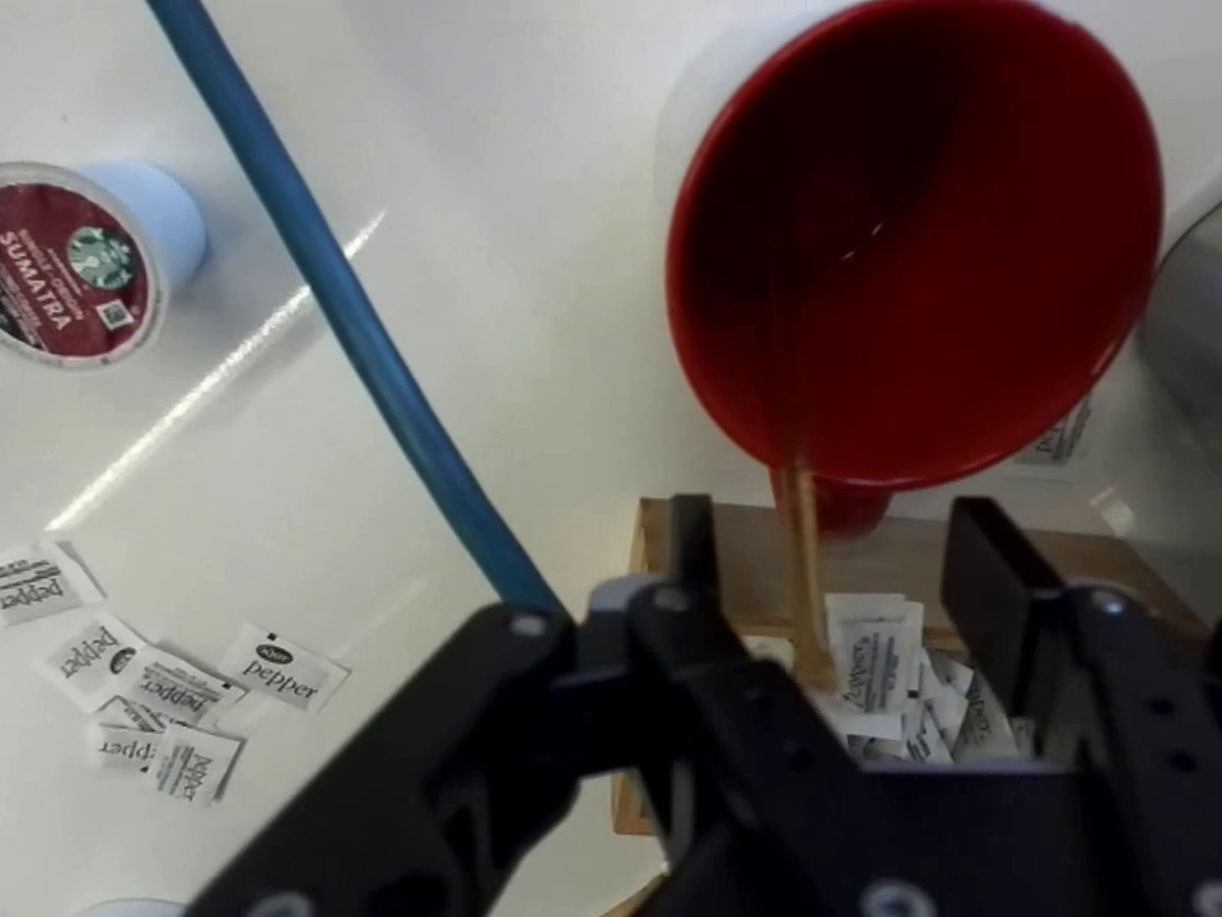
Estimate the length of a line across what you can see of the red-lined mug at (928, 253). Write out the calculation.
Real span ≈ 8.8 cm
Edge pixels: (669, 308), (1161, 205)
Span in pixels = sqrt((1161 - 669)^2 + (308 - 205)^2) = 503 px
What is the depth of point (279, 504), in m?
0.300
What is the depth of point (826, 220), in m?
0.264
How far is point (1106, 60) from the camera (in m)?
0.149
